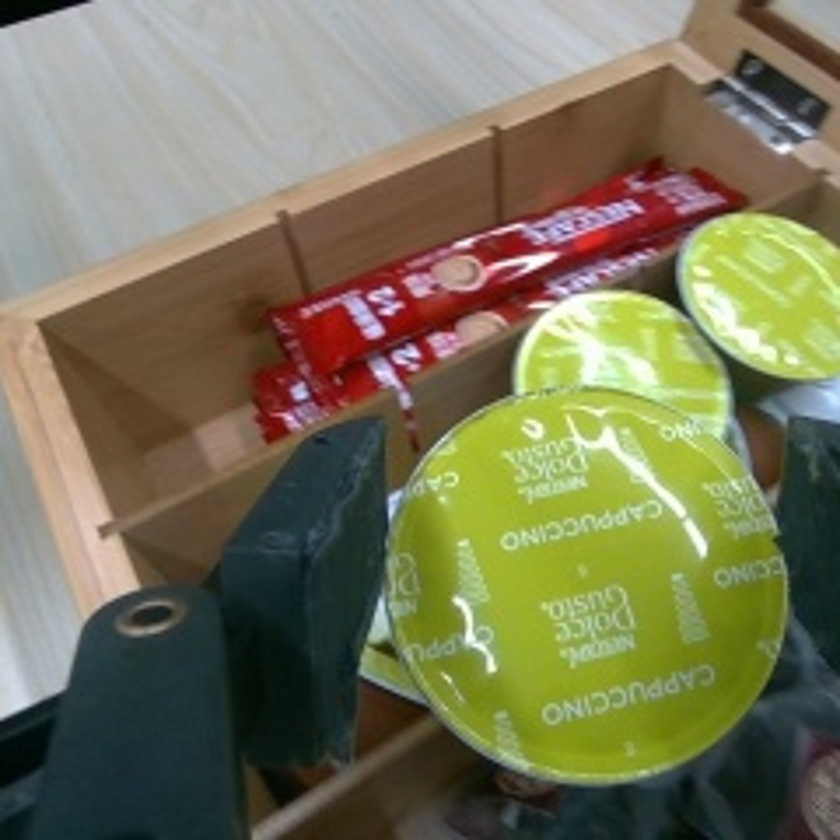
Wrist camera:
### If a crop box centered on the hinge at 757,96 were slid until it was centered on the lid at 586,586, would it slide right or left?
left

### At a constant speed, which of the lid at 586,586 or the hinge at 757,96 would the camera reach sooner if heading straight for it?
the lid

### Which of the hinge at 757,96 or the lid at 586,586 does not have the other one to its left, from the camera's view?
the lid

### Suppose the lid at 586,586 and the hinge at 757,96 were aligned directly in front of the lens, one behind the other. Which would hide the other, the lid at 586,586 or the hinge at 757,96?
the lid

